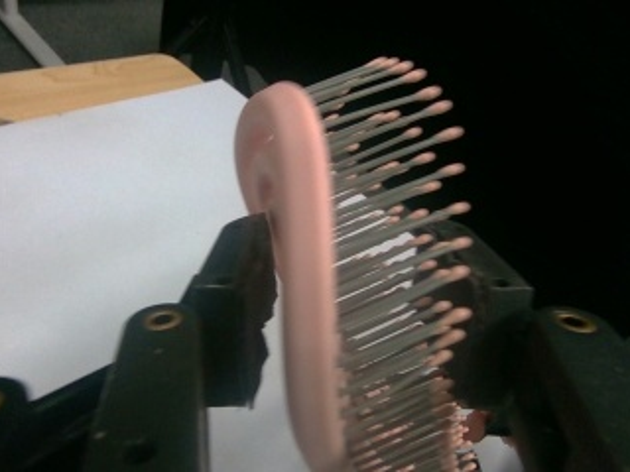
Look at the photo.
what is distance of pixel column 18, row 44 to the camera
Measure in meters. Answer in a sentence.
Pixel column 18, row 44 sits 1.358 m from the camera.
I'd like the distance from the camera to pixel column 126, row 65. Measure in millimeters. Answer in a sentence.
The distance between the lens and pixel column 126, row 65 is 491 mm.
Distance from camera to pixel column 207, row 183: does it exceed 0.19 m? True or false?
true
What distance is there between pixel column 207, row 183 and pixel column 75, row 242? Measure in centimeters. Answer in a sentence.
The direct distance between pixel column 207, row 183 and pixel column 75, row 242 works out to 12.6 cm.
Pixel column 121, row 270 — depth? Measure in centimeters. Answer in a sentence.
Relative to the camera, pixel column 121, row 270 sits at a depth of 29.6 cm.
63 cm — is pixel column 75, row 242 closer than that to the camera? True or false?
true
